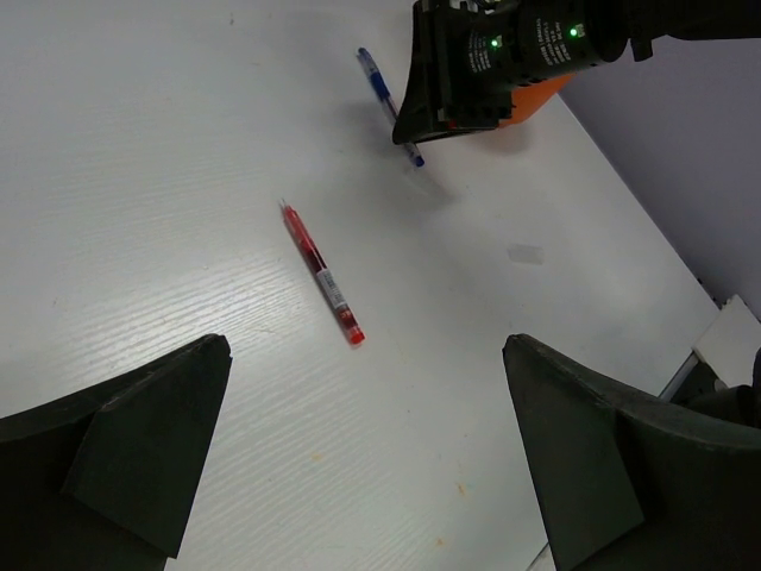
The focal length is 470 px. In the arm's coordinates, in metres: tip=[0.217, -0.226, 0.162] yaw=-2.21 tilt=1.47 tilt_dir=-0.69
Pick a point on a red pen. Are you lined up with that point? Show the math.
Red pen: pixel (297, 228)
Where the gripper would land if lowered vertically: (253, 450)
Error right in the picture ≈ 0.007 m
Error up in the picture ≈ 0.158 m
Picture right, in the arm's axes = (cos(yaw), sin(yaw)) = (cos(-2.21), sin(-2.21)) = (-0.597, -0.803)
Picture up, in the arm's axes = (-sin(yaw), cos(yaw)) = (0.803, -0.597)
Move = error right × picture right + error up × picture up = 0.007 × (-0.597, -0.803) + 0.158 × (0.803, -0.597) = (0.123, -0.100) m
New position = tip + move = (0.217, -0.226) + (0.123, -0.100) = (0.340, -0.326) m
Distance to move = √(0.123² + (-0.100)²) = 0.159 m
Lined up (within 0.02 m)? 0.159 ≥ 0.02, so no
